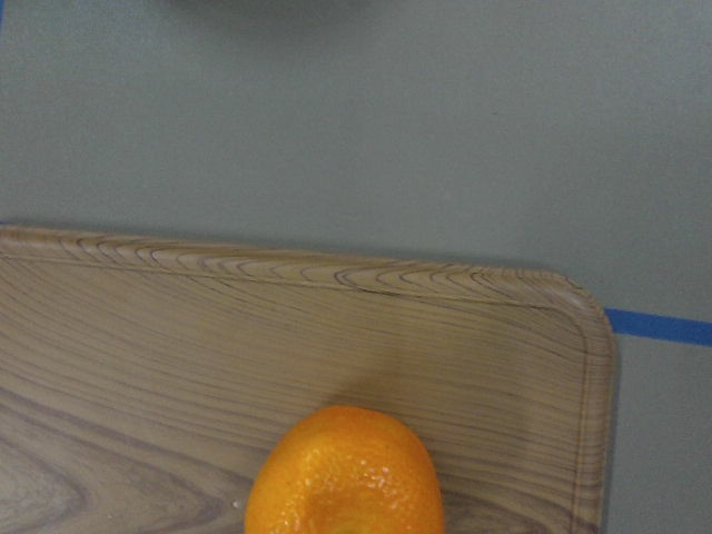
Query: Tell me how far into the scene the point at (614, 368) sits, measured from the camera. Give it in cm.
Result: 22.1 centimeters
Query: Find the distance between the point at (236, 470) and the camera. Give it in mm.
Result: 217 millimeters
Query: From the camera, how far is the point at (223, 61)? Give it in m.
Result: 0.234 meters
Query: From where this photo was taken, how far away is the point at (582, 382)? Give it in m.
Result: 0.209 meters
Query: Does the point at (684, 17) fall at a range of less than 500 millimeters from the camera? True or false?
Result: True
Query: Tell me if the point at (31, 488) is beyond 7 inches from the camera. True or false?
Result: True
